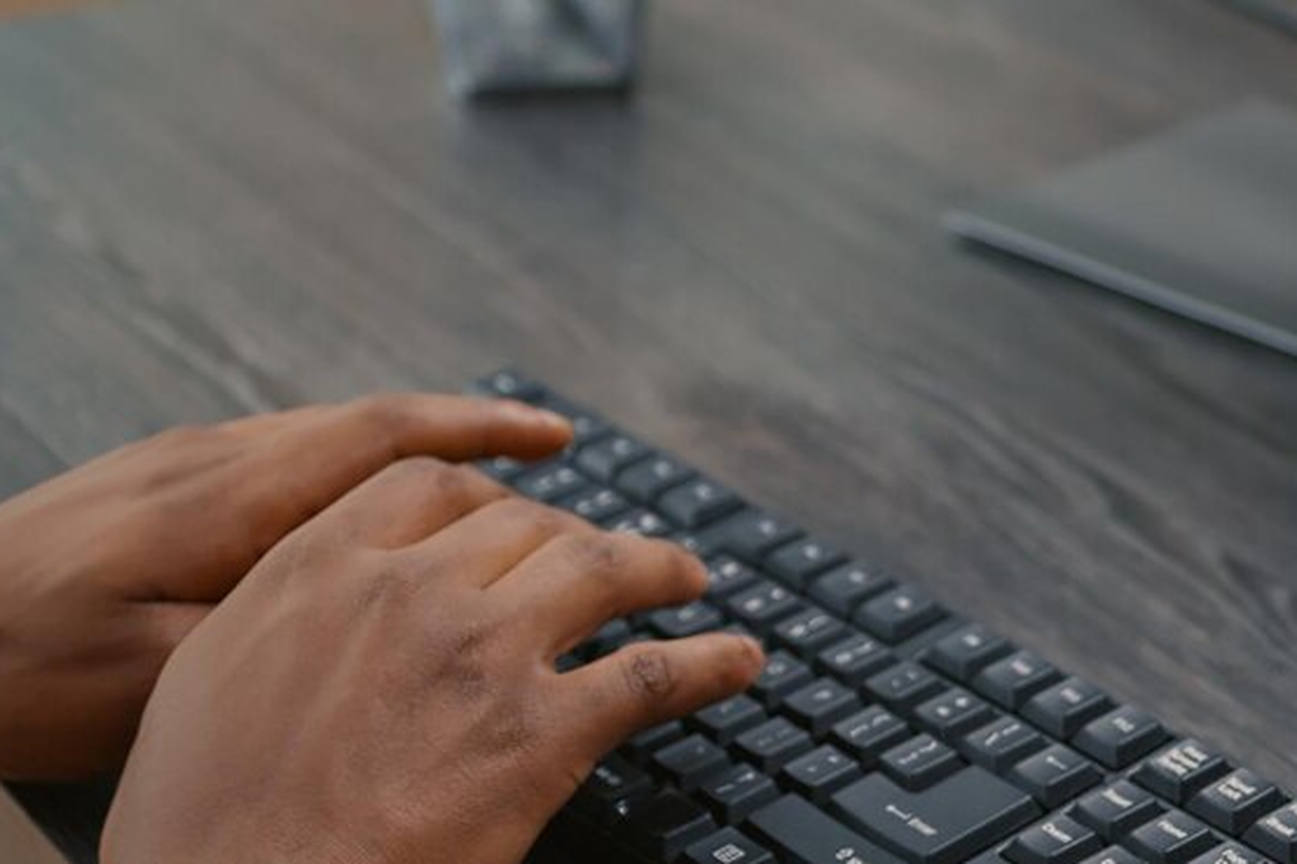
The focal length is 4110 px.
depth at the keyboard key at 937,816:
1037 mm
